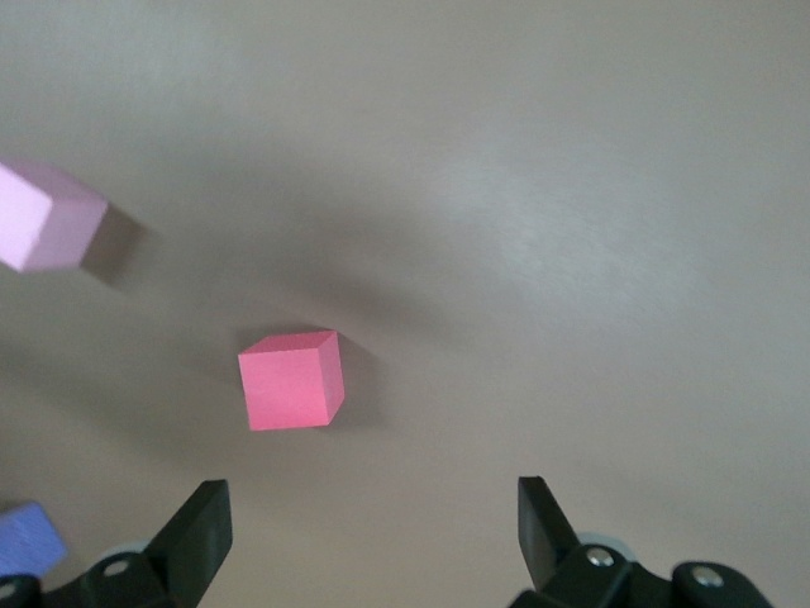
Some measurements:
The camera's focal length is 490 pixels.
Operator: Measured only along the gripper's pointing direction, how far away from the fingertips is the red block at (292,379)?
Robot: Still 18.3 centimeters.
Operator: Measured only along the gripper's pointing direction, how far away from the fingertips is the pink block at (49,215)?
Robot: Still 20.2 centimeters.
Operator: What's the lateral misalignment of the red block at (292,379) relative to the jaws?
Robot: Estimate: 6.9 centimeters to the left.
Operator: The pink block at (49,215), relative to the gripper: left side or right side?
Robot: Left, as far as I can tell.
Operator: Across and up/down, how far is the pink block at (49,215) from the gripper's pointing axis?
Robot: It's 24.6 centimeters to the left and 10.2 centimeters up.
